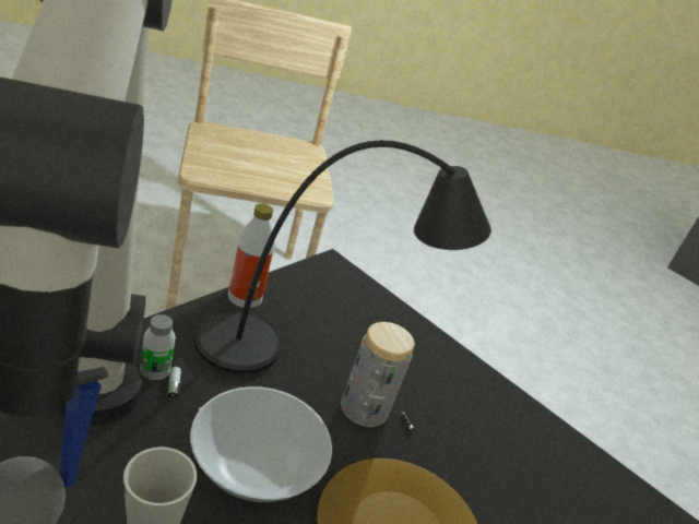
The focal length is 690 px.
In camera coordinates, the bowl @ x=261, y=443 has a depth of 931 mm.
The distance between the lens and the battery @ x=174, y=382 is 968 mm.
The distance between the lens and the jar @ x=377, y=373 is 948 mm.
